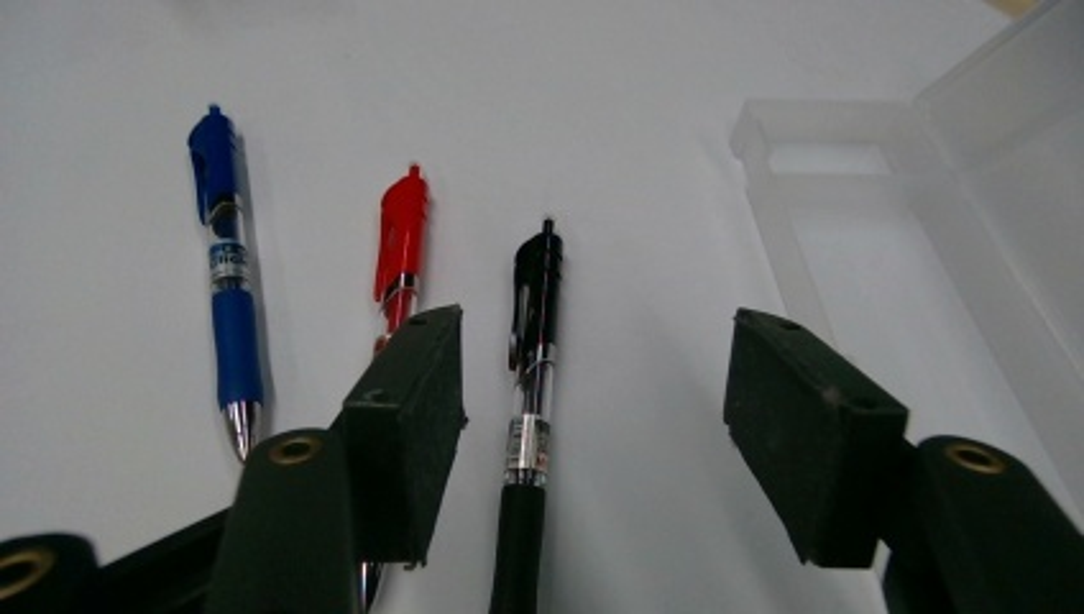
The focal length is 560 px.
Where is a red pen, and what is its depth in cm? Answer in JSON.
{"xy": [402, 241], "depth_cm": 18.7}
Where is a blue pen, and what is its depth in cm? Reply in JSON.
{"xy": [226, 295], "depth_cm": 17.0}
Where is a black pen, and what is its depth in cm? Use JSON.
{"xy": [535, 369], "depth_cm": 16.6}
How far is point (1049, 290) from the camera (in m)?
0.18
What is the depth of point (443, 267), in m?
0.19
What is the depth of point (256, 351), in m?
0.17
